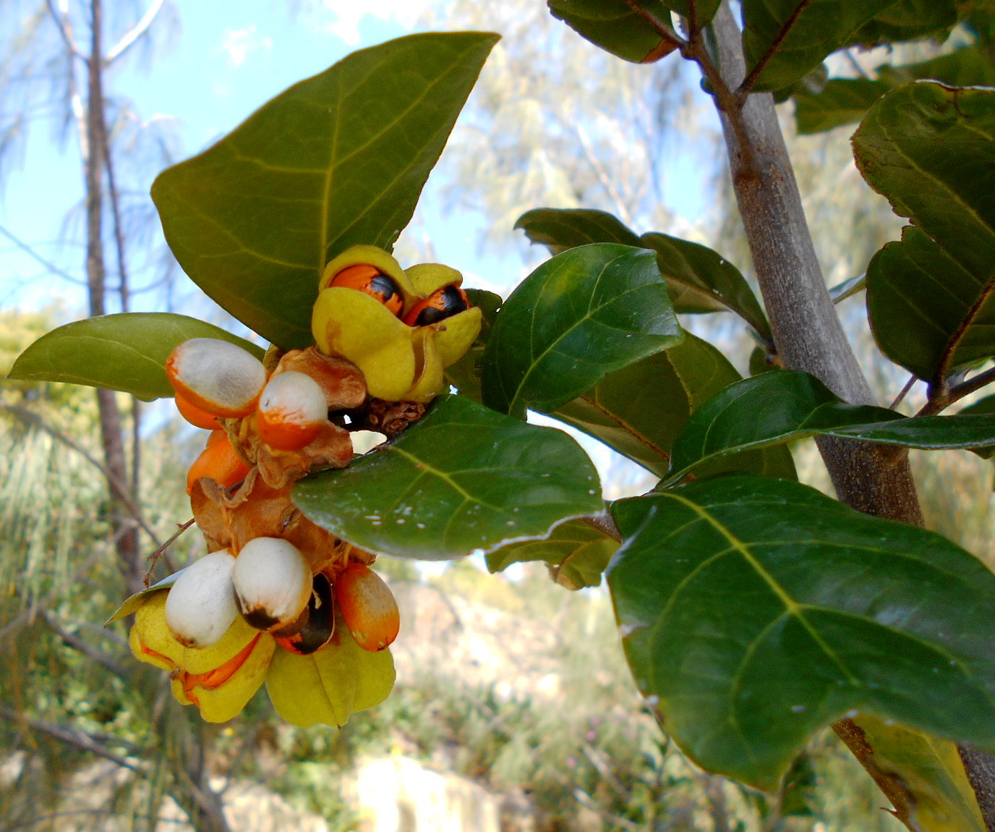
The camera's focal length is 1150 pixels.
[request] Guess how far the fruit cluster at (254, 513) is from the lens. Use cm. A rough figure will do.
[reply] Around 14 centimeters.
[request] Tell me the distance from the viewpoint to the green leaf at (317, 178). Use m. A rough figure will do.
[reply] The green leaf at (317, 178) sits about 0.14 meters away.
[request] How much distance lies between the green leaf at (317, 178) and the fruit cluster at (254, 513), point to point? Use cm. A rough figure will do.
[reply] I'd say 4 centimeters.
